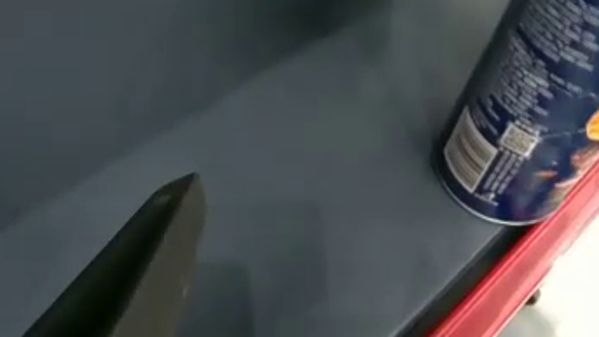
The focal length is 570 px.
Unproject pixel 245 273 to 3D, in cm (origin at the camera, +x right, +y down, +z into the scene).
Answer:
(-2.0, 4.2, 22.9)

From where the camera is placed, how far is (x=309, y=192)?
250 millimetres

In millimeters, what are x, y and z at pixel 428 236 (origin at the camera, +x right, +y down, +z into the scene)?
(55, 29, 239)

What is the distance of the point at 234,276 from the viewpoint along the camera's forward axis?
228mm

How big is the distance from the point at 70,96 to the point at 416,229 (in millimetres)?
164

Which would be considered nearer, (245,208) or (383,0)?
(245,208)

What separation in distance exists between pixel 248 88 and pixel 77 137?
0.077 m

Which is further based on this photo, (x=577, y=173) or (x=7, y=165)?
(x=7, y=165)

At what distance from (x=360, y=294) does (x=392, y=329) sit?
0.019m

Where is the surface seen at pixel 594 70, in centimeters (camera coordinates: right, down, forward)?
(9.0, -3.0, 16.8)

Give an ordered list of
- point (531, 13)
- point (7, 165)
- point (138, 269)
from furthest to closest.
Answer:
point (7, 165) > point (531, 13) > point (138, 269)

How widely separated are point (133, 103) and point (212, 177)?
0.175 ft

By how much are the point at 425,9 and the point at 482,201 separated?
128 mm

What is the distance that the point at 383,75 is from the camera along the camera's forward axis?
0.289 meters

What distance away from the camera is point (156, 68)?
0.287 meters

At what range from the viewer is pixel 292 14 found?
1.020ft

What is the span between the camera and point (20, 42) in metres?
0.293

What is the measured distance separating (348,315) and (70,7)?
0.673ft

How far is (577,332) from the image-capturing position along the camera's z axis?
1144 millimetres

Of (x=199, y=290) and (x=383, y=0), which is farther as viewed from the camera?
(x=383, y=0)

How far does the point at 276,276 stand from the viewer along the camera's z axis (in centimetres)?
22.8

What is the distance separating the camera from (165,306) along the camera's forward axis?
0.345 feet

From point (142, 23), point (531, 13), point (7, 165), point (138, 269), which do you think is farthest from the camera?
point (142, 23)
